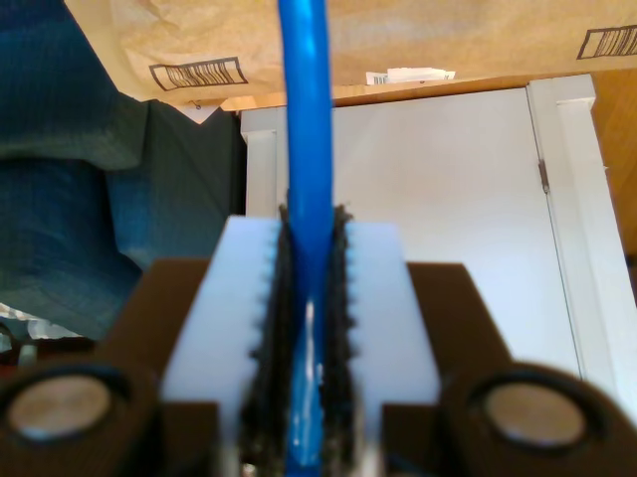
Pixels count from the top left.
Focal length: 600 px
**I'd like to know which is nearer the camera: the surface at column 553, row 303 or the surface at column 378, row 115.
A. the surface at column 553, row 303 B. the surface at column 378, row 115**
A.

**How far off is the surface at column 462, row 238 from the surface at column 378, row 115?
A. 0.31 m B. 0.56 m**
B.

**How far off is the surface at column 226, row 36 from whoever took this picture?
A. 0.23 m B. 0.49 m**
B.

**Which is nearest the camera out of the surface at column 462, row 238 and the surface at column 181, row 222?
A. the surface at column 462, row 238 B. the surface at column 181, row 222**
B.

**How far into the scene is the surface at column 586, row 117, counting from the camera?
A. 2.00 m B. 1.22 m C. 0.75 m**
A.

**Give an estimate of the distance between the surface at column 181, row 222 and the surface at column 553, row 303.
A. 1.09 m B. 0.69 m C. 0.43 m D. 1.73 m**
A.

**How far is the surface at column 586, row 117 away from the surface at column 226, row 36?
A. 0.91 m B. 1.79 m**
B.

